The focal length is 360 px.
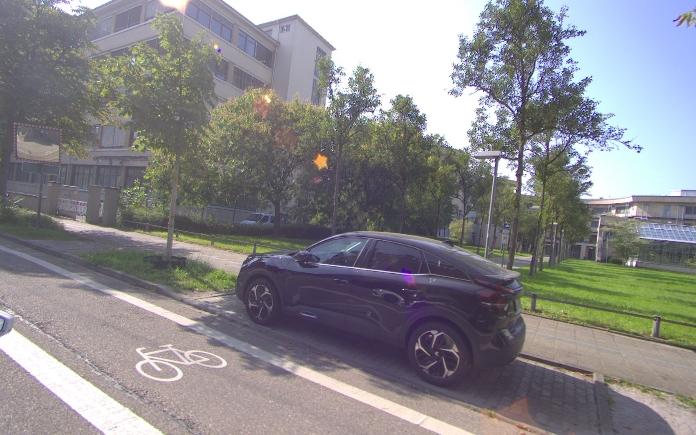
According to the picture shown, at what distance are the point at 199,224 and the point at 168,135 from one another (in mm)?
12844

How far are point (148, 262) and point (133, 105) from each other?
3149mm

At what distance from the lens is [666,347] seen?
6475 mm

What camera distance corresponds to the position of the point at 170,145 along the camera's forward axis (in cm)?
816

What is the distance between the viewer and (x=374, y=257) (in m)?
4.61

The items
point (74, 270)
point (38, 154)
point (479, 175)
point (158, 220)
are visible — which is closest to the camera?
point (74, 270)

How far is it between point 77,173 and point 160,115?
42.0m

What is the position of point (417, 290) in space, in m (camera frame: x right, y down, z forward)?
(0.76, 0.68, 4.00)

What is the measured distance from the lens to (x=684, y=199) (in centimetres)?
7669

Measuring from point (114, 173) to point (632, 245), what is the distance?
59.8 metres

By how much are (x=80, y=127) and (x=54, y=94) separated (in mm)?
1735

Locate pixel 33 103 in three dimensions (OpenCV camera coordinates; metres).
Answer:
(-12.63, -4.74, 14.28)

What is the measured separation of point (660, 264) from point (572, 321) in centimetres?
5230

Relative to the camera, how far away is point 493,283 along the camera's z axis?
3.86m

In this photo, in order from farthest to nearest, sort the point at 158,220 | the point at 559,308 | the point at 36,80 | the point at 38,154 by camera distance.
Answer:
the point at 158,220 → the point at 36,80 → the point at 38,154 → the point at 559,308

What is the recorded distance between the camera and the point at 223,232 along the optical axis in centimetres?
2125

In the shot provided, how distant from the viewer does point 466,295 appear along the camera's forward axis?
3.75 m

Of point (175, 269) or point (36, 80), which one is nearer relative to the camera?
point (175, 269)

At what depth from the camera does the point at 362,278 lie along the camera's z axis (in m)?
4.46

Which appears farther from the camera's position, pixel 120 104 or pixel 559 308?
pixel 559 308

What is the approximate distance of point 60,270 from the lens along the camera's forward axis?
721 cm

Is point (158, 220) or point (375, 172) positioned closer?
point (158, 220)

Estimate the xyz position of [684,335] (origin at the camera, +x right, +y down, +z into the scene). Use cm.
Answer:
(653, 203, 696)
